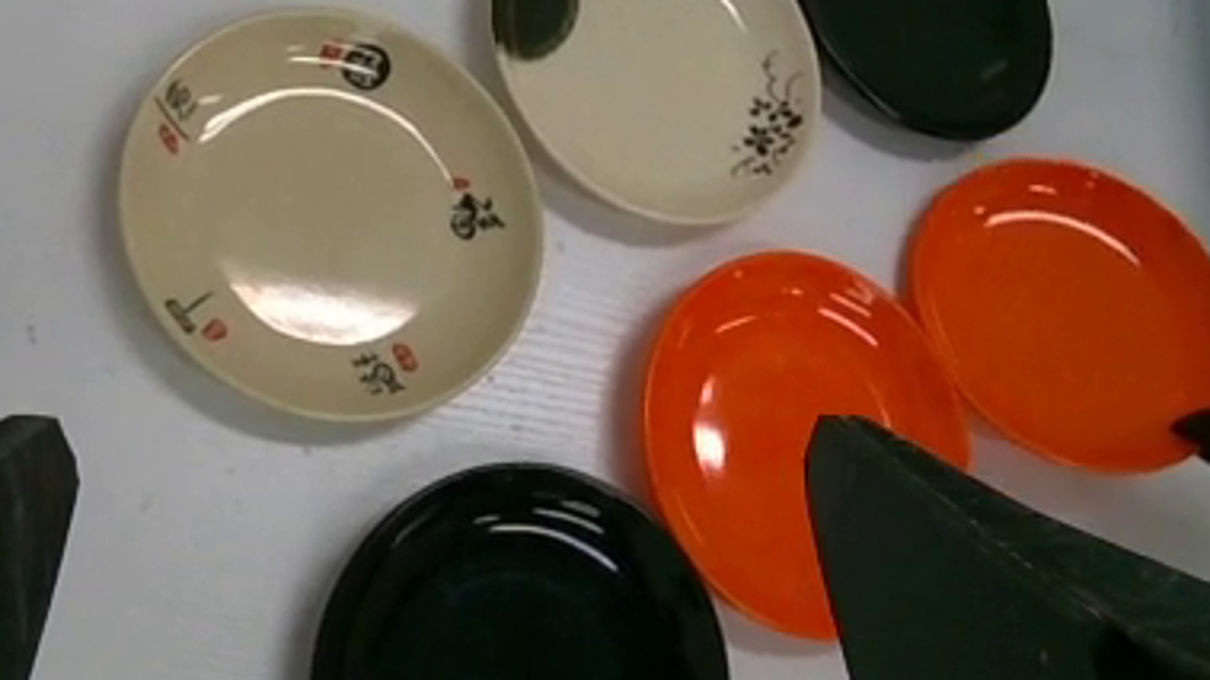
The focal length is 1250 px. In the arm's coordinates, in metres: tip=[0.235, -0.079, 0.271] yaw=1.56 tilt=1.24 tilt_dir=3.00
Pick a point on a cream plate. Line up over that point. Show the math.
Cream plate: at (652, 46)
Where the gripper would land: (150, 619)
Offset right in the picture ≈ 0.184 m
Offset up in the picture ≈ 0.237 m
Picture right, in the arm's axes = (cos(yaw), sin(yaw)) = (cos(1.56), sin(1.56)) = (0.011, 1.000)
Picture up, in the arm's axes = (-sin(yaw), cos(yaw)) = (-1.000, 0.011)
Move = offset right × picture right + offset up × picture up = 0.184 × (0.011, 1.000) + 0.237 × (-1.000, 0.011) = (-0.235, 0.187) m
Target = tip + move = (0.235, -0.079) + (-0.235, 0.187) = (0.000, 0.108) m
Distance to move = √((-0.235)² + 0.187²) = 0.300 m
Lined up before the move (within 0.02 m)? 0.300 ≥ 0.02, so no
